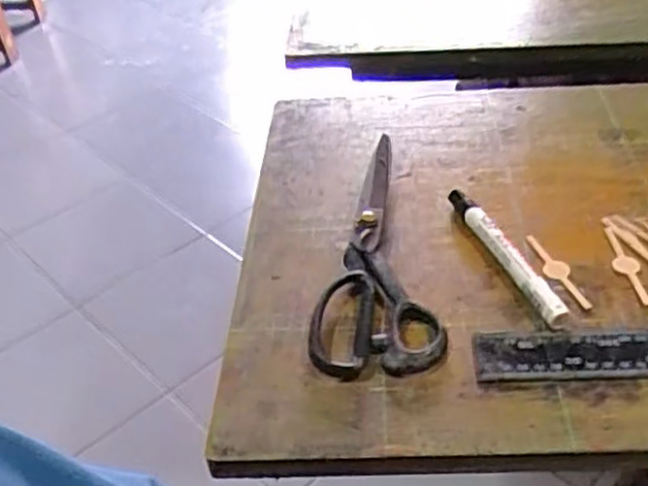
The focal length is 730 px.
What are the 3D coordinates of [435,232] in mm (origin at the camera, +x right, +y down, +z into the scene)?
(83, -8, 541)

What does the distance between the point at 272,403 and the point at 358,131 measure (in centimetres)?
30.1

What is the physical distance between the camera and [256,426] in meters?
0.412

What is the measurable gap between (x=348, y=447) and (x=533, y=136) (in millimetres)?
352

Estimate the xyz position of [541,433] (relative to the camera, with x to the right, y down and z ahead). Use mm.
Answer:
(119, 104, 389)

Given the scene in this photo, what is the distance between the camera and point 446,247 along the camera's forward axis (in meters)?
0.525

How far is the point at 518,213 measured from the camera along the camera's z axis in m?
0.551

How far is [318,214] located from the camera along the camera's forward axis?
0.563 metres

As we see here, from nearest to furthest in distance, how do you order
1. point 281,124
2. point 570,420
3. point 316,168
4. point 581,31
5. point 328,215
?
1. point 570,420
2. point 328,215
3. point 316,168
4. point 281,124
5. point 581,31

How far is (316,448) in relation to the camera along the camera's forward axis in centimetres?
39.6

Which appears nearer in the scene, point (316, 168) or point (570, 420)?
point (570, 420)

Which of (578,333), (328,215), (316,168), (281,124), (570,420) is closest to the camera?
(570,420)

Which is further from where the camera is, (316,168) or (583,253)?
(316,168)

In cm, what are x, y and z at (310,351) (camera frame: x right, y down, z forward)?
(-0.8, 6.5, 43.9)

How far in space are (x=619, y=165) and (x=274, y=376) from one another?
34.0 cm

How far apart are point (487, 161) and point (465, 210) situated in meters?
0.079

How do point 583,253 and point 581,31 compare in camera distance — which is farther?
point 581,31

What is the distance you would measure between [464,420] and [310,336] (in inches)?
4.30

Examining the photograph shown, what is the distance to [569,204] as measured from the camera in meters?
0.544

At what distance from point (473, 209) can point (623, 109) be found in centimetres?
22.4

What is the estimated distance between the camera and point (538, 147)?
61.0 cm

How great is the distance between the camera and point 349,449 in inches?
15.59

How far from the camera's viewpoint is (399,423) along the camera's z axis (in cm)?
40.3
